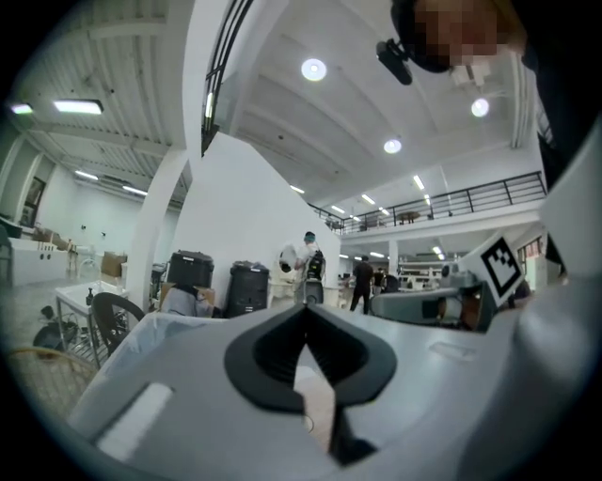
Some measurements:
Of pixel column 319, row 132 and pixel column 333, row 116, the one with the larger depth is pixel column 319, row 132.
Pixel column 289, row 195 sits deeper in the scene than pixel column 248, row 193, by 2.0 feet.
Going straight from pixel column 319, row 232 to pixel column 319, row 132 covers 13.5 feet.
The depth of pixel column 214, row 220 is 7.6 feet.
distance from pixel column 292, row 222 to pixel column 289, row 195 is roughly 2.1 feet
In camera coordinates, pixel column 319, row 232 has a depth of 12.6 feet.
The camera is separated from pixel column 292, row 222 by 10.9 feet.
